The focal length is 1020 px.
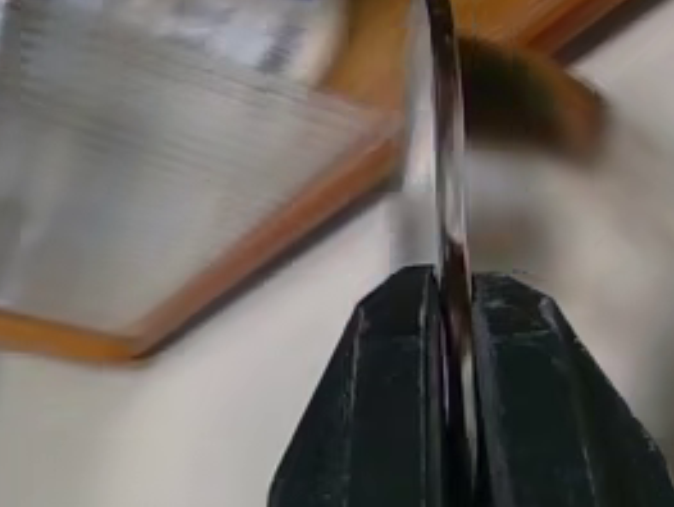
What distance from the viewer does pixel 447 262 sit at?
0.10 m

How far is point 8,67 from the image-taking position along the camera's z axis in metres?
0.27

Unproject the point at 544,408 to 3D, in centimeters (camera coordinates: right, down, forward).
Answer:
(1.6, 1.2, 7.9)

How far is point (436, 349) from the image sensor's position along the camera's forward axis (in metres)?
0.09

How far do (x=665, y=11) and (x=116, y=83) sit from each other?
0.14 m

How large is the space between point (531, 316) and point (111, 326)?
0.37 m

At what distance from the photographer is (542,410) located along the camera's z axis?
79mm

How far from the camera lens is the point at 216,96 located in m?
0.28

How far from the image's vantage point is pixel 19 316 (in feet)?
1.40

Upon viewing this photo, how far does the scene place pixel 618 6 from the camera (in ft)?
0.78

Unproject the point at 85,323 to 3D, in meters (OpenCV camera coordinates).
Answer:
(-0.108, 0.030, 0.433)

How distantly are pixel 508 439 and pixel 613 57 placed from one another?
177 mm

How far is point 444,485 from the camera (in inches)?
3.04

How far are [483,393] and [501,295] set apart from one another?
0.55 inches

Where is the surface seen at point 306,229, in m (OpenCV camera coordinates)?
(-0.010, -0.008, 0.340)

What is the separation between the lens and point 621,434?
0.265 feet
